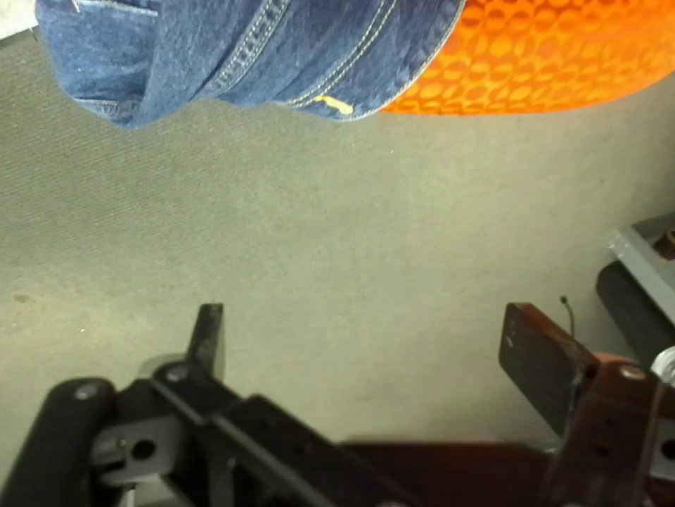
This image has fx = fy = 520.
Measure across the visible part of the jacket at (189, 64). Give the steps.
True size ≈ 24.0 cm
Edges: (51, 64), (428, 64)
Size in pixels = 428 - 51 = 377 px
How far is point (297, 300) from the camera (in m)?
1.929
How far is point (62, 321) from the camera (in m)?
1.854
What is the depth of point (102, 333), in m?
1.917
